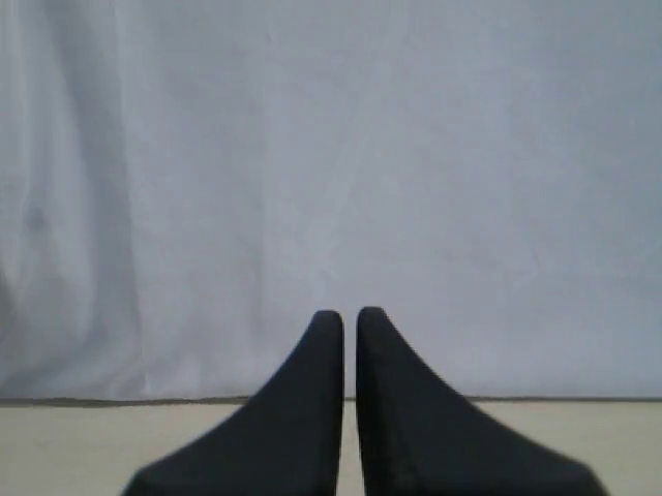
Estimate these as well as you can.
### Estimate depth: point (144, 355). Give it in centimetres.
76.9

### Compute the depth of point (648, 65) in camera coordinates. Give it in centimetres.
57.6

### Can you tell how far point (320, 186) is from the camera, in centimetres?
65.7

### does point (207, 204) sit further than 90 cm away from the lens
Nope.

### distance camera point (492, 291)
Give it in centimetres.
66.7

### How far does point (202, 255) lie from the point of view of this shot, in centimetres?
70.6

